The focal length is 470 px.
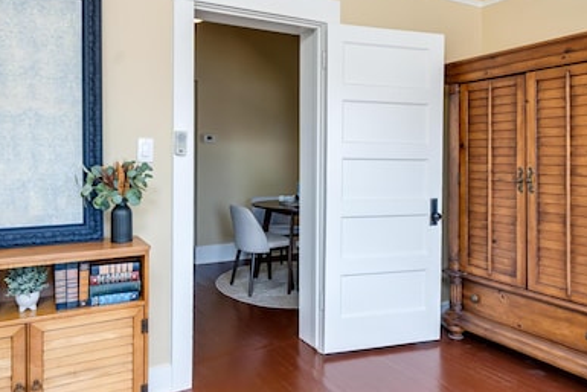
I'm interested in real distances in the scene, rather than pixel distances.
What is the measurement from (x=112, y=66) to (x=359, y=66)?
1536 millimetres

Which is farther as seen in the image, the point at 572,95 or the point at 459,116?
the point at 459,116

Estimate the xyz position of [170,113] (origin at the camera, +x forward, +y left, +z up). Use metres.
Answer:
(2.52, 0.68, 0.45)

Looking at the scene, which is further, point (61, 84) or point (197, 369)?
point (197, 369)

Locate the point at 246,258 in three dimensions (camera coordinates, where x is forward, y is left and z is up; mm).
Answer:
(5754, 581, -743)

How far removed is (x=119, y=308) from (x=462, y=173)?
2.40 meters

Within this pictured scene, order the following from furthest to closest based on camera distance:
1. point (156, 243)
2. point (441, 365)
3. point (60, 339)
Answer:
point (441, 365)
point (156, 243)
point (60, 339)

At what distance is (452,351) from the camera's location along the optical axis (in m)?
3.25

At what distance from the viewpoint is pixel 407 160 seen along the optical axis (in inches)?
126

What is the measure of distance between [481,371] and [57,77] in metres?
2.88

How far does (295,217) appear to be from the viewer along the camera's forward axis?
4.62 m

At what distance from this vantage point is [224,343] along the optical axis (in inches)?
130

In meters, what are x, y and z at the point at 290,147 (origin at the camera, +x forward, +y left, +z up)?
(6.08, 0.05, 0.65)

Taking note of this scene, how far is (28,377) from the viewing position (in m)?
1.93

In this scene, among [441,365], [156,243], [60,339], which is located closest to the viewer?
[60,339]

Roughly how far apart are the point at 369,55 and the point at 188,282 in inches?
71.9

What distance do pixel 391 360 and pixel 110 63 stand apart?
2430 millimetres

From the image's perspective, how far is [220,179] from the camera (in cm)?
564

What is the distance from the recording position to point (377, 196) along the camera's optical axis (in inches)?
124

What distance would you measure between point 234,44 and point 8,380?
4505 millimetres

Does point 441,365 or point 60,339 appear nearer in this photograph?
point 60,339

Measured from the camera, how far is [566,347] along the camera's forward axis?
9.15 feet

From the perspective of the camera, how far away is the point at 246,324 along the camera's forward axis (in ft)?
12.1
